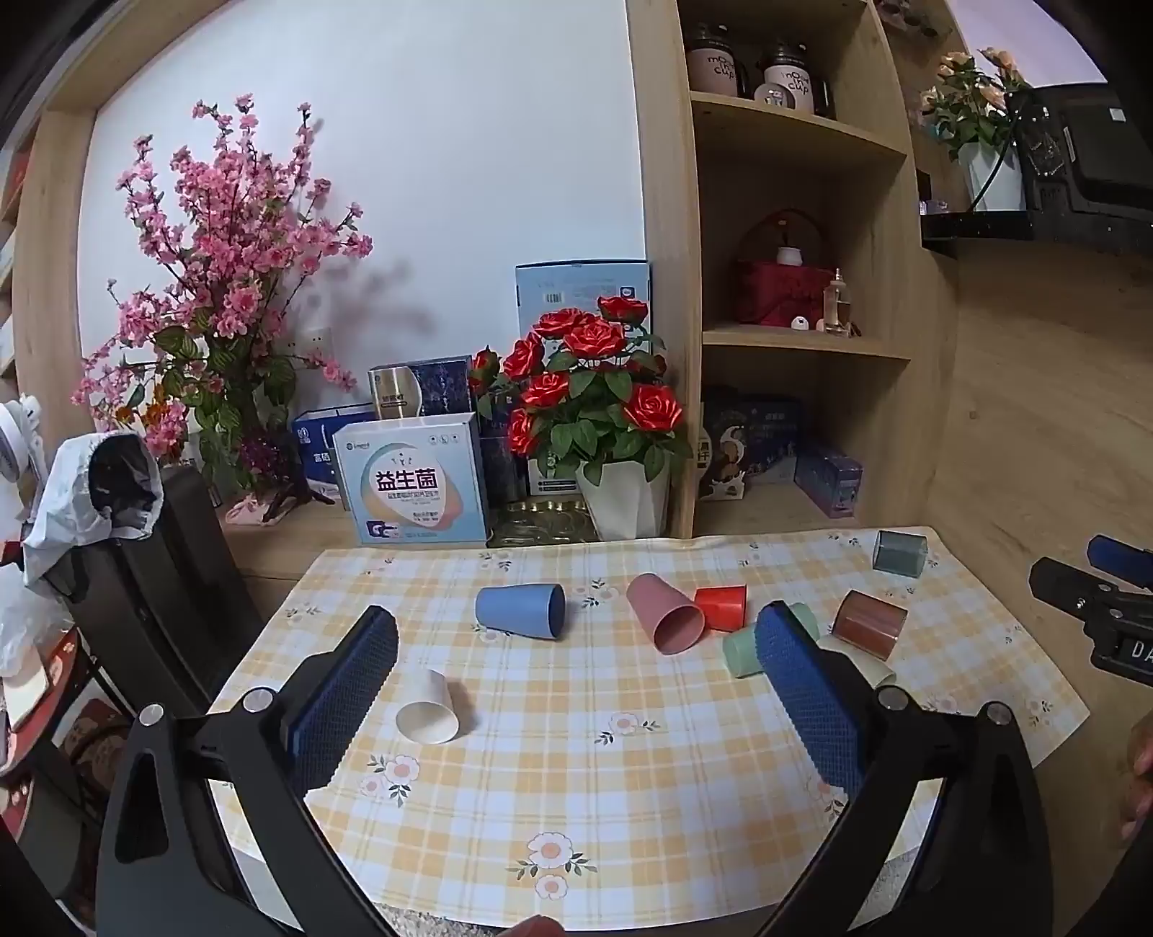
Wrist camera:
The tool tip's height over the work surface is 13.1 in.
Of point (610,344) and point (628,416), point (628,416) is lower.
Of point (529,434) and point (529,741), point (529,741) is lower.
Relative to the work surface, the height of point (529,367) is 12.4 in.
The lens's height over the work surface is 16.4 in.
